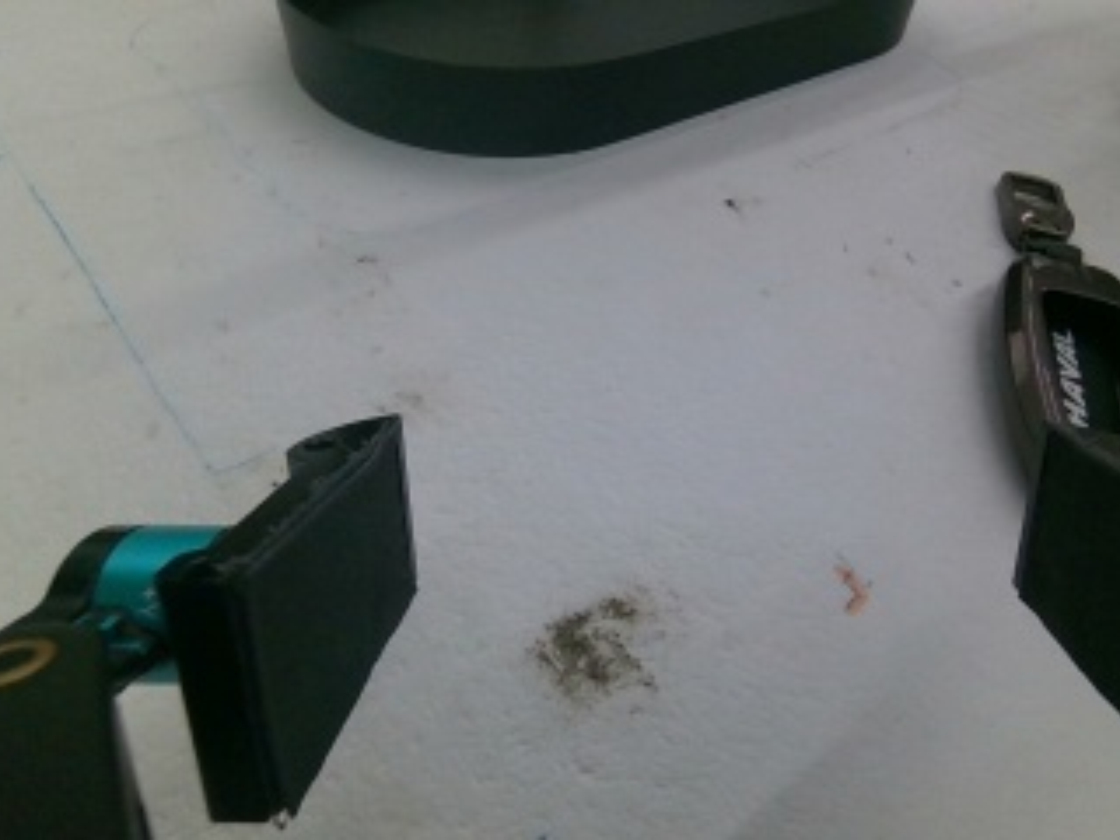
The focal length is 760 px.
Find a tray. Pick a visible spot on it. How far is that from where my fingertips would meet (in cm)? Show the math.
Where the fingertips would meet: pixel (705, 470), depth: about 11.4 cm
Tray: pixel (600, 68), depth: about 24.2 cm
Forward = object depth - fingertip depth = 24.2 - 11.4 = 12.8 cm
Right of the fingertips: about -2.3 cm
Down from the fingertips: about -12.0 cm
Straight-line distance = sqrt(forward^2 + right^2 + down^2) = sqrt(12.8^2 + (-2.3)^2 + (-12.0)^2) = 17.7 cm
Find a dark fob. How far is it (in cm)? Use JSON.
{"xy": [1083, 358], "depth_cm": 20.2}
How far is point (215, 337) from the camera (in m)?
0.186
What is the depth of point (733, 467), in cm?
17.8
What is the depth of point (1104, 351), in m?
0.204
